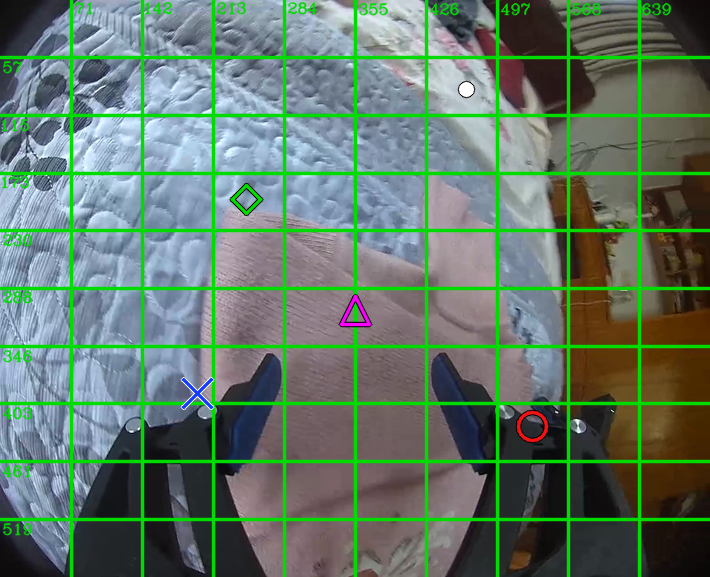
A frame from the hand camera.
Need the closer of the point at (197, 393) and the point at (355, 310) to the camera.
the point at (197, 393)

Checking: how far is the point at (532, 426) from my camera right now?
6.5 cm

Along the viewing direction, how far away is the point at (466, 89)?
42.5 cm

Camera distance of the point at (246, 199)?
14.0 cm

